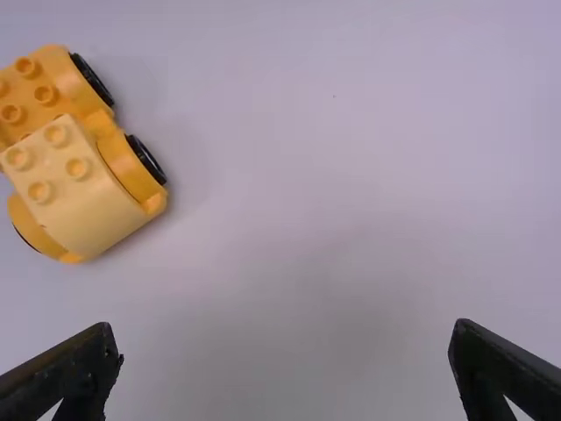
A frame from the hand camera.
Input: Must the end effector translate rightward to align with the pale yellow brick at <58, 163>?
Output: no
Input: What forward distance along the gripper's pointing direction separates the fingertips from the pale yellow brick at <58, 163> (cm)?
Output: Approximately 5.7cm.
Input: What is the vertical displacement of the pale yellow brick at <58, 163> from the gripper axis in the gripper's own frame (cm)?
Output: A correction of 3.3cm up.
